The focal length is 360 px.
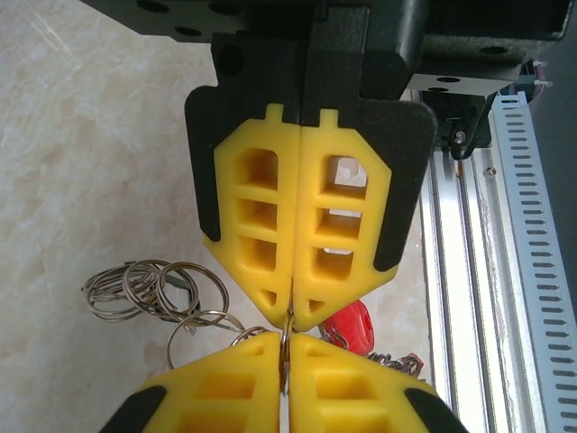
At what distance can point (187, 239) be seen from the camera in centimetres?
41.4

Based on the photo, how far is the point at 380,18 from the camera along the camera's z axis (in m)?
0.061

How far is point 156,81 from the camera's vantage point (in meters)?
0.509

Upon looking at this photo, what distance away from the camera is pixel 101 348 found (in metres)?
0.384

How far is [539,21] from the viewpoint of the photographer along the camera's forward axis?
77 millimetres

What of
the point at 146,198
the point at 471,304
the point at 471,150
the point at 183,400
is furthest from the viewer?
the point at 146,198

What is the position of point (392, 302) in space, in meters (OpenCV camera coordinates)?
(0.111, 0.084, 0.356)

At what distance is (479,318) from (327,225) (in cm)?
32.2

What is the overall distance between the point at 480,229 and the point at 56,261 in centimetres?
49.0

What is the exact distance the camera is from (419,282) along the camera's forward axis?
35.9cm

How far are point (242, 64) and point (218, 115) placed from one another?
0.039 feet

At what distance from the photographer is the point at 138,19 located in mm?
81

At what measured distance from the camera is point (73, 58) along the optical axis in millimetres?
553

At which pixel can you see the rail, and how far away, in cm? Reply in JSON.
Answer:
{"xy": [487, 271], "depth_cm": 35.4}

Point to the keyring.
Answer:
(287, 349)

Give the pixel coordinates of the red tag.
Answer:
(350, 325)

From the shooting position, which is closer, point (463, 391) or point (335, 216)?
point (335, 216)

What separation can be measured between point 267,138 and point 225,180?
1.6 centimetres

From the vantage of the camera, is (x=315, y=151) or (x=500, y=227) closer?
(x=315, y=151)

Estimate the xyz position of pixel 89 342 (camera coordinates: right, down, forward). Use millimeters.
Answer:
(-213, 136, 389)
